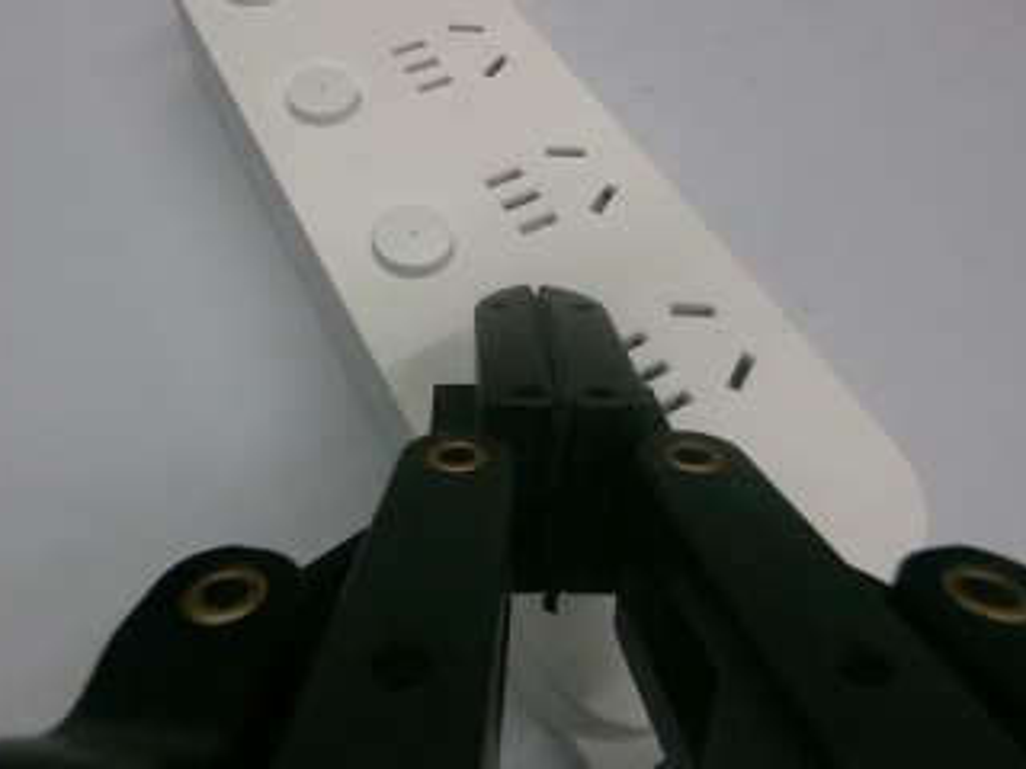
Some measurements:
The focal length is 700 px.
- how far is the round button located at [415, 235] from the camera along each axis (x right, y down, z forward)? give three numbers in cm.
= (-1.3, -2.6, 12.3)
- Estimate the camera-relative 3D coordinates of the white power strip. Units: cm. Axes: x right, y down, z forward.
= (-0.6, -3.8, 13.2)
